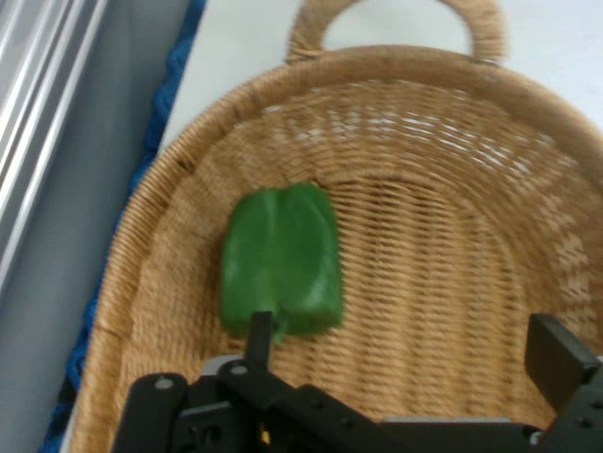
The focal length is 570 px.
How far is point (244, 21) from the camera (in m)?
0.41
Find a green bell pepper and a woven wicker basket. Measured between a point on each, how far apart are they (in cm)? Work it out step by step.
Green bell pepper: pixel (280, 260), depth ≈ 28.2 cm
Woven wicker basket: pixel (424, 62), depth ≈ 29.7 cm
Gap in the image plane ≈ 12.6 cm
Depth gap = 29.7 - 28.2 = 1.5 cm
Distance = sqrt(gap in the image plane^2 + depth gap^2) = sqrt(12.6^2 + 1.5^2) = 12.7 cm
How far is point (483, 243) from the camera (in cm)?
33.3
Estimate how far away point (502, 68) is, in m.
0.29
